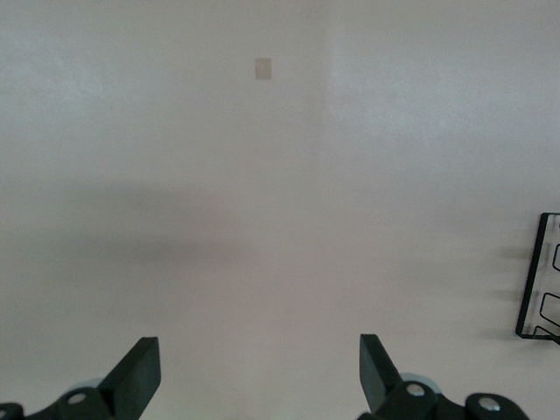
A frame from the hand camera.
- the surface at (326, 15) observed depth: 19.3 inches
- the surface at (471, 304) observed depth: 23.3 inches
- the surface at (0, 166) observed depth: 20.6 inches
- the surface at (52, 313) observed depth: 22.6 inches
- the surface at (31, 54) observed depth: 19.3 inches
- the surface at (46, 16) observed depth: 19.0 inches
